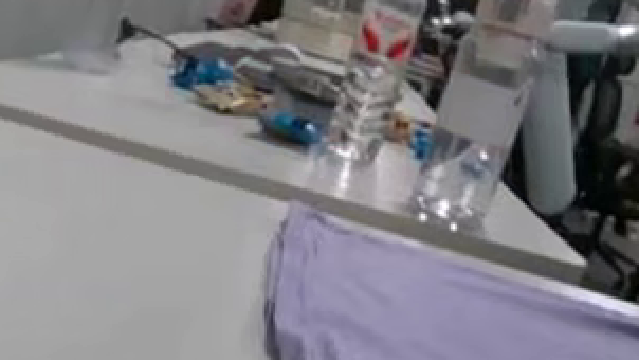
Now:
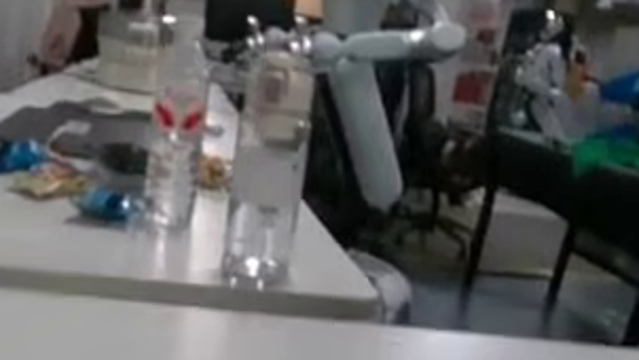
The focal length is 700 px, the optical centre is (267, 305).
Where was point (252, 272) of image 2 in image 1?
[443, 213]
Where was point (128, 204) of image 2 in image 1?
[313, 128]
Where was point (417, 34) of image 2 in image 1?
[627, 30]
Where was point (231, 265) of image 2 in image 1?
[422, 203]
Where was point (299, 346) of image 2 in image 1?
[501, 288]
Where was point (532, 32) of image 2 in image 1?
out of view
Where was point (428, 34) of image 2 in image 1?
out of view
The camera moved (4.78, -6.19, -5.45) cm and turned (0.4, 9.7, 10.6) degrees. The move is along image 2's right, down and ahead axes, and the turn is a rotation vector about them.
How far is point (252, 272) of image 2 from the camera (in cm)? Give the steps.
In image 1: (443, 213)
Lens distortion: small
Corrected for the turn = (443, 213) rotated by (-0.4, -9.7, -10.6) degrees = (303, 201)
Parallax in y = 201 − 272 = -71 px
Pixels from centre = 201 − 305 = -104 px
Depth = (focal length × move down − pixels from centre × move ahead) / parallax = (700 × (-6.19) − (-104) × (-5.45)) / (-71) = (-4333 − 566.8) / (-71) = -4899.8 / (-71) = 69.0 cm
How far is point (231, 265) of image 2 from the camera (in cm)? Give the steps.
In image 1: (422, 203)
Lens distortion: small
Corrected for the turn = (422, 203) rotated by (-0.4, -9.7, -10.6) degrees = (281, 195)
Parallax in y = 195 − 265 = -70 px
Pixels from centre = 195 − 305 = -110 px
Depth = (focal length × move down − pixels from centre × move ahead) / parallax = (700 × (-6.19) − (-110) × (-5.45)) / (-70) = (-4333 − 599.5) / (-70) = -4932.5 / (-70) = 70.5 cm
